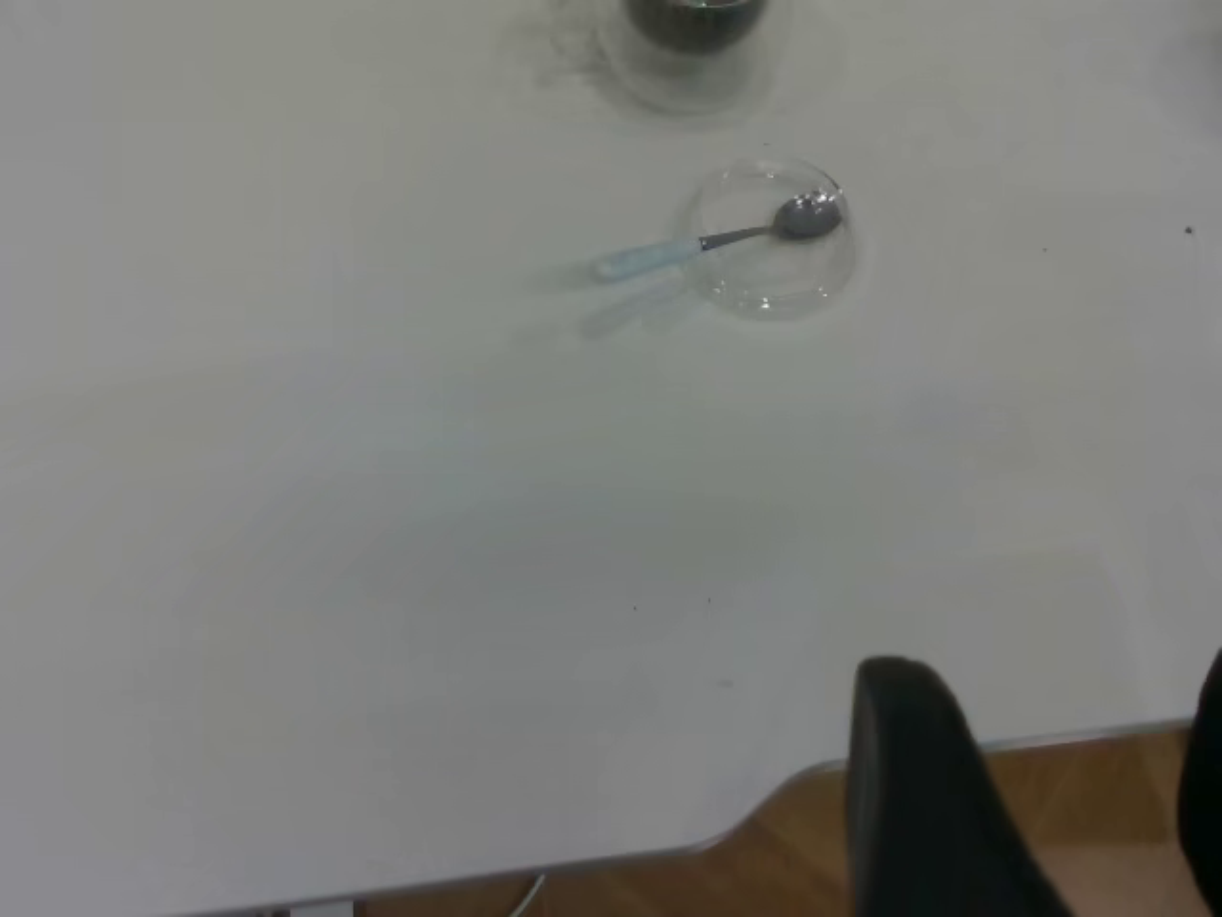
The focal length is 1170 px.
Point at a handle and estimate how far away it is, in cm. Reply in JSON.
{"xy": [621, 266], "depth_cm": 55.9}
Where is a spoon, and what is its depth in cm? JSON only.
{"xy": [808, 218], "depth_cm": 57.3}
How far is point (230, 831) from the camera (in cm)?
43.7
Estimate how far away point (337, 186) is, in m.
0.570
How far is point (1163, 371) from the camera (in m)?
0.549
